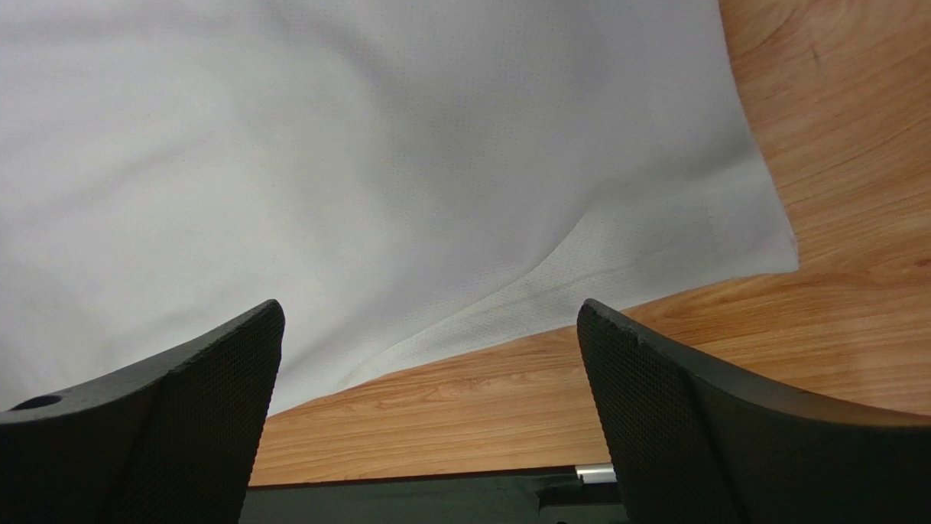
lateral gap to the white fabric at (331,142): 3.6 centimetres to the left
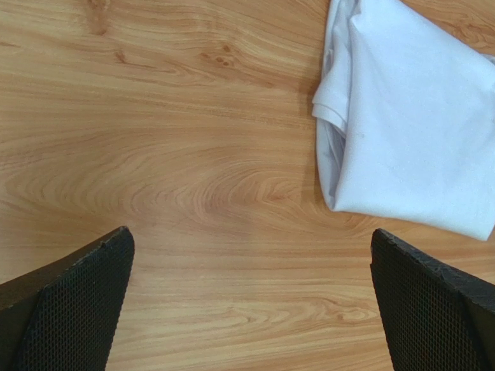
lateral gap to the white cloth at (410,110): 13.4 centimetres to the right
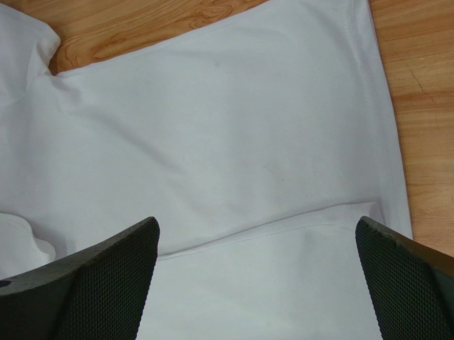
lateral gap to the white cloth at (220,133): 3.7 centimetres to the left
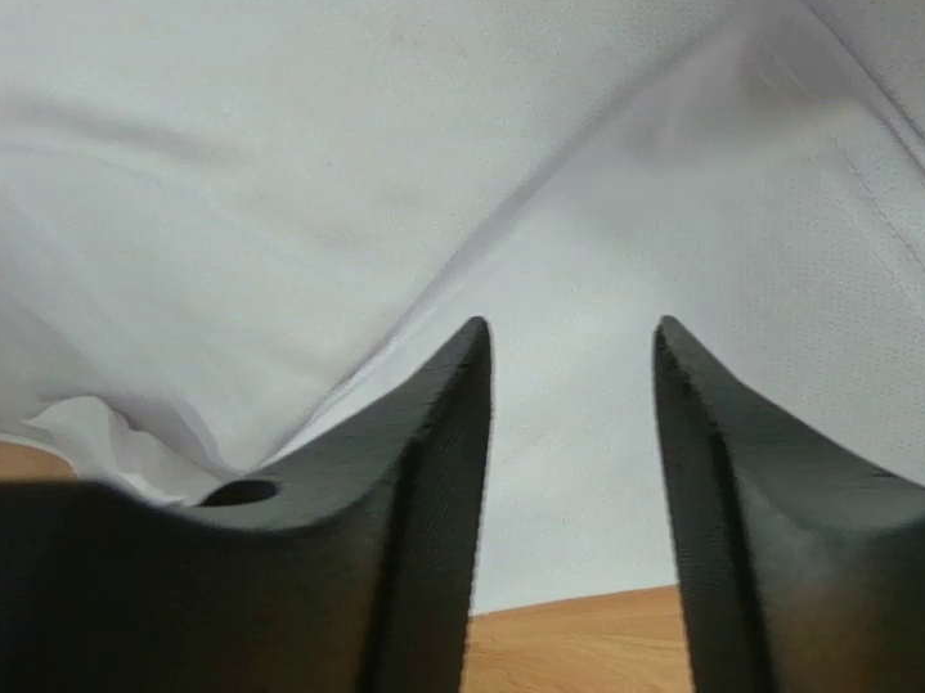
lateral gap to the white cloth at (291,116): 8.6 centimetres to the left
